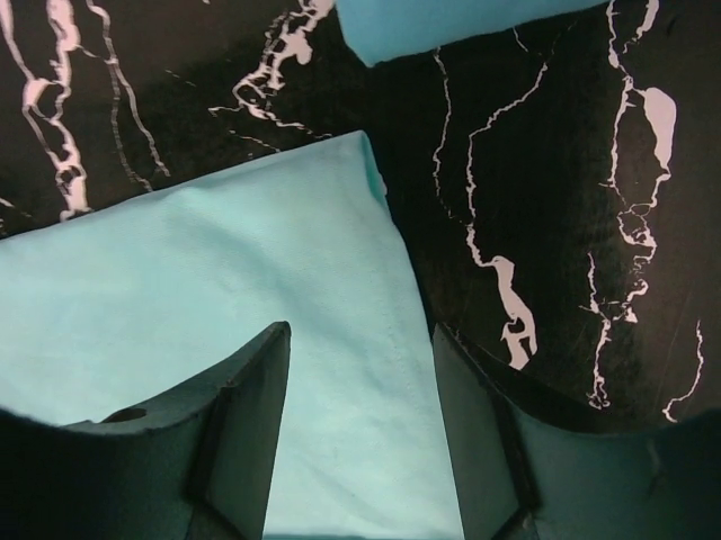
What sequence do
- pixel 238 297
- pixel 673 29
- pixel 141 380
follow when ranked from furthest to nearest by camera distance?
pixel 141 380, pixel 238 297, pixel 673 29

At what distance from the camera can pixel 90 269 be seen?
0.219 meters

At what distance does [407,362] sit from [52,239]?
0.185 m

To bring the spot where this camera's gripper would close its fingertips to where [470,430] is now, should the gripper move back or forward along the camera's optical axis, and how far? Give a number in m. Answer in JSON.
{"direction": "back", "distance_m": 0.051}

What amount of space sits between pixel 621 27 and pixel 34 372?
33.1 cm

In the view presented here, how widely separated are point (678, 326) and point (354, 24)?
15.9cm

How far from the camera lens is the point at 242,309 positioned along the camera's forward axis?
0.208 metres

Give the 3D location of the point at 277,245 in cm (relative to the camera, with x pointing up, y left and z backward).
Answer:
(1.3, 3.8, -19.1)

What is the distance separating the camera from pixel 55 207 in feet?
0.689

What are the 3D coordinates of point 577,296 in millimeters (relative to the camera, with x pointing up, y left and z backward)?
(-8, -82, -170)

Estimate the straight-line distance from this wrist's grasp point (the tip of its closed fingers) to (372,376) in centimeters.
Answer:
6.3

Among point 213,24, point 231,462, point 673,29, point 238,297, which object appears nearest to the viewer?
point 231,462

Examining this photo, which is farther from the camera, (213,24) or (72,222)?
(72,222)

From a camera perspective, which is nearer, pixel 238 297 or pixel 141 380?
pixel 238 297

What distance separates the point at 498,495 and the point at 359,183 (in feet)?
0.403

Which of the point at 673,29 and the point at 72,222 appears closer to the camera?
the point at 673,29

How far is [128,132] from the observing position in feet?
0.612

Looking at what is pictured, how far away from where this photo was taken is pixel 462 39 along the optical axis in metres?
0.147

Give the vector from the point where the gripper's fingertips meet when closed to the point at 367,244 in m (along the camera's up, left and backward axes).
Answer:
(0.032, -0.003, -0.032)

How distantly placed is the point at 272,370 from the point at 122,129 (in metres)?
0.135

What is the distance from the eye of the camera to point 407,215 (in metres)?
0.173

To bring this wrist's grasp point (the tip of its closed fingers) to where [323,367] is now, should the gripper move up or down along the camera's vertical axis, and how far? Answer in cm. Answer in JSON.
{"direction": "down", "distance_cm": 2.5}

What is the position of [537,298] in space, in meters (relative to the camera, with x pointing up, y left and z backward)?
(-0.009, -0.068, -0.174)

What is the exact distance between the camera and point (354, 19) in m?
0.130

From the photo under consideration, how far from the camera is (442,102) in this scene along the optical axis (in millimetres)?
155

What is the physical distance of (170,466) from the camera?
59 millimetres

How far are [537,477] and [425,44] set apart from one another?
0.399 feet
